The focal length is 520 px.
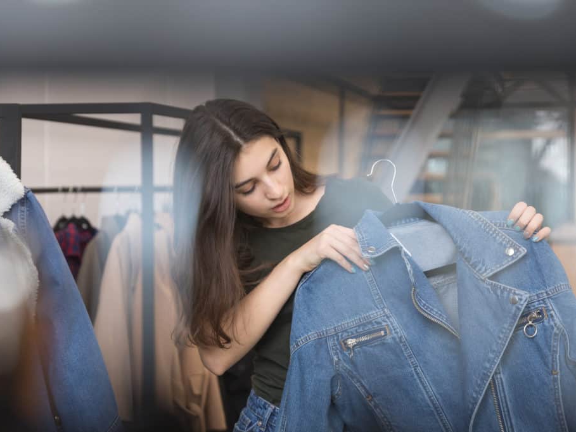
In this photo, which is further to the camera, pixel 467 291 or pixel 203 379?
pixel 203 379

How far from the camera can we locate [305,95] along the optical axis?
208 cm

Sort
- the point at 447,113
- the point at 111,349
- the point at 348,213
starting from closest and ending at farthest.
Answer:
the point at 348,213
the point at 111,349
the point at 447,113

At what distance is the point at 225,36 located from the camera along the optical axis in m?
0.54

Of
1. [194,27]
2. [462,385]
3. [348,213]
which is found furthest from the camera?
[348,213]

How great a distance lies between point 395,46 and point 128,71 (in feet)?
1.02

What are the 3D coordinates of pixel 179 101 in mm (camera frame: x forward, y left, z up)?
(1407, 295, 312)

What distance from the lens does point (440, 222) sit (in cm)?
89

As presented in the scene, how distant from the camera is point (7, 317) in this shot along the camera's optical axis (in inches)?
33.1

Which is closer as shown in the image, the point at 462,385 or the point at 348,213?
the point at 462,385

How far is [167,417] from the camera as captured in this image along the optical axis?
1.64 meters

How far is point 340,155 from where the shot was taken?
7.95ft

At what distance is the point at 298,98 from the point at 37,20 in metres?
1.65

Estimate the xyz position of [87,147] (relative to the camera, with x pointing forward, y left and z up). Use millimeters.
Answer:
(2539, 983, 338)

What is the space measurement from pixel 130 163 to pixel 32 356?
181 centimetres

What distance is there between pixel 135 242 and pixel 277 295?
0.92 metres

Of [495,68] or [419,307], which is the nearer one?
[495,68]

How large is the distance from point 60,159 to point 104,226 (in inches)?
33.1

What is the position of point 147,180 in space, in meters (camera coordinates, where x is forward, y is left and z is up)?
(1.39, 0.38, 0.09)

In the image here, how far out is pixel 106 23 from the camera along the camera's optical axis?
0.52 m

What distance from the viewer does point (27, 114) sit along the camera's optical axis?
121 cm

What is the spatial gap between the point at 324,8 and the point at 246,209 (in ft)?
1.81

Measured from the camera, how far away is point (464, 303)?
83 cm
